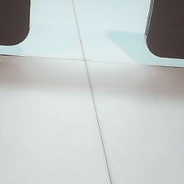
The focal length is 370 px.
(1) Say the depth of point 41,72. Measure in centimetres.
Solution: 58 centimetres.
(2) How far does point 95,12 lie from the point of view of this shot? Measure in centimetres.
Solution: 94 centimetres.
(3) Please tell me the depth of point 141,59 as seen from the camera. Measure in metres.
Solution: 0.68 metres.
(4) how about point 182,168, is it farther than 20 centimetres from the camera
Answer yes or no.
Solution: Yes.
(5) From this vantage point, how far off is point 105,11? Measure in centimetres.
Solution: 97 centimetres.
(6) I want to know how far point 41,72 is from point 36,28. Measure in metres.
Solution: 0.22 metres.
